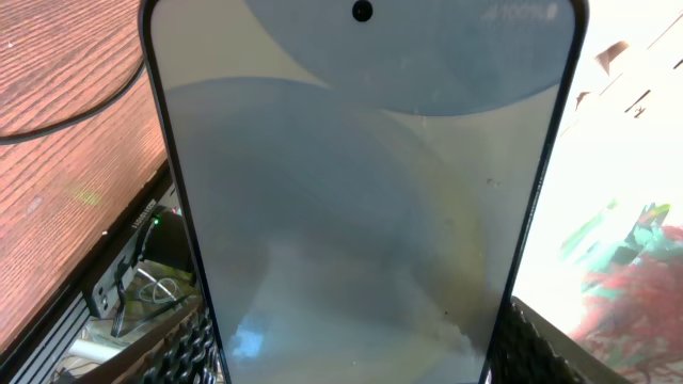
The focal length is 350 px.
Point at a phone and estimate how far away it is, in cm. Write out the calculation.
Position in the image: (361, 112)
Opposite edges: (178, 192), (537, 192)
Apparent size = 537 - 178 = 359 px
True size: about 7.6 cm
Depth = focal length * true size / apparent size = 350 * 7.6 / 359 = 7.4 cm
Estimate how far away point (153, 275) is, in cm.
39.4
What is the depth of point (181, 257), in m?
0.38
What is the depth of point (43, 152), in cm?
24.6
